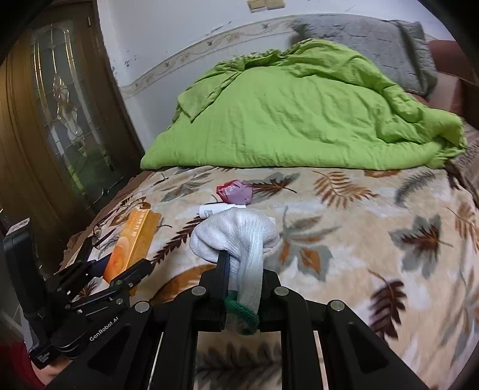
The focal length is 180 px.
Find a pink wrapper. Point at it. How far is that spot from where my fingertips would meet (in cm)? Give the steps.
Where the fingertips would meet: at (237, 258), depth: about 12.9 cm
Pink wrapper: at (235, 191), depth: about 37.1 cm
Forward = object depth - fingertip depth = 37.1 - 12.9 = 24.2 cm
Right of the fingertips: about -0.3 cm
Down from the fingertips: about -6.9 cm
Total distance = sqrt(forward^2 + right^2 + down^2) = sqrt(24.2^2 + (-0.3)^2 + (-6.9)^2) = 25.2 cm
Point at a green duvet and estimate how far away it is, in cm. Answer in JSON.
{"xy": [315, 103], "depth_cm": 47.6}
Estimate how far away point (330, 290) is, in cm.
19.9
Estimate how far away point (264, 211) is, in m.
0.364
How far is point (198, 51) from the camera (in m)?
0.698
